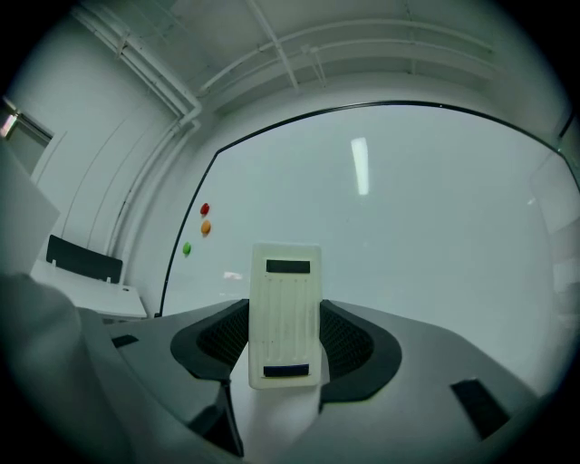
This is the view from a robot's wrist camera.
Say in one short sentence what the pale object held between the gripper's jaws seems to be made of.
It seems to be made mostly of plastic.
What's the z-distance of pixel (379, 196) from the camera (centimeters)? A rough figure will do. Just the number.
14
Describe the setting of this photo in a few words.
a white-walled room with a whiteboard
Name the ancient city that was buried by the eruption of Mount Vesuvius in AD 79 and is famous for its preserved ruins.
Pompeii
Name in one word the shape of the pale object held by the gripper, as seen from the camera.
rectangular
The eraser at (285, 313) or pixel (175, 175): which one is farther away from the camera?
pixel (175, 175)
